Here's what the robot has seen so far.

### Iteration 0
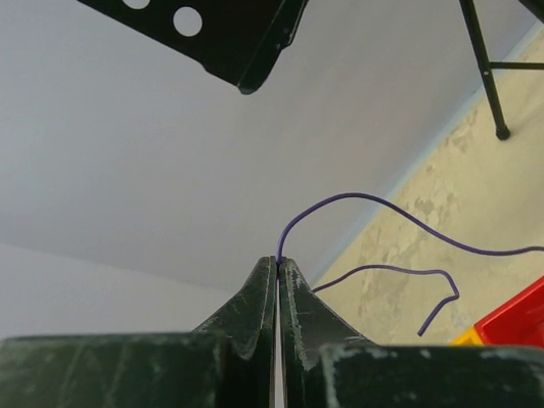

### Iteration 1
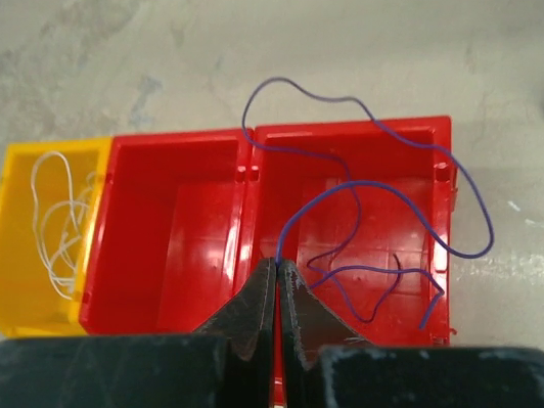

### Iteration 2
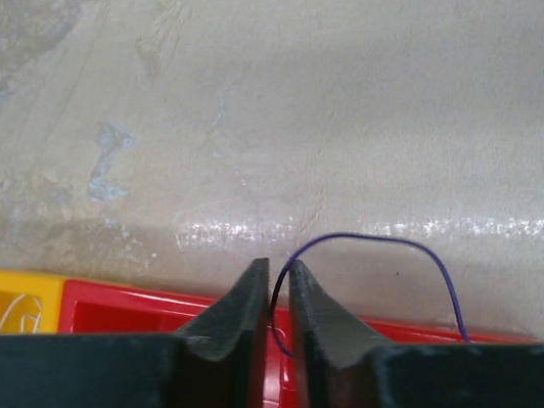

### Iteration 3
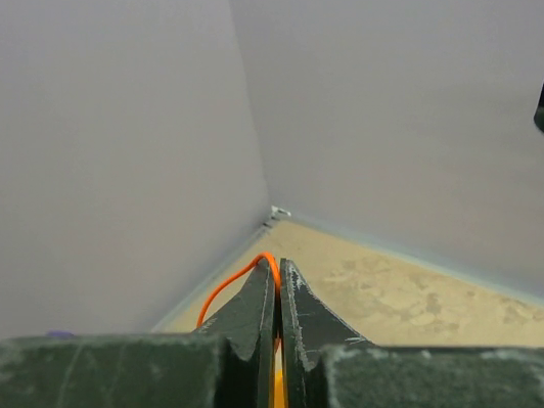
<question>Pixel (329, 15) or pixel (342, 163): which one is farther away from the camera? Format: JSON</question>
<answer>{"value": "pixel (342, 163)"}</answer>
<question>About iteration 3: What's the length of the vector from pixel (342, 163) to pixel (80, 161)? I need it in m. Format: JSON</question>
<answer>{"value_m": 0.475}</answer>
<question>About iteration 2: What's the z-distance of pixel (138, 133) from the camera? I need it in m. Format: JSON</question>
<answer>{"value_m": 0.285}</answer>
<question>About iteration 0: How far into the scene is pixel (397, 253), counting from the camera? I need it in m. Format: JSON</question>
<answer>{"value_m": 0.736}</answer>
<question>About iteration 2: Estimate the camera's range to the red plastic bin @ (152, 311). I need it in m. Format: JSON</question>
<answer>{"value_m": 0.180}</answer>
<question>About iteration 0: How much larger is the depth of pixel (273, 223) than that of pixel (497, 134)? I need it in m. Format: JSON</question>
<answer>{"value_m": 0.246}</answer>
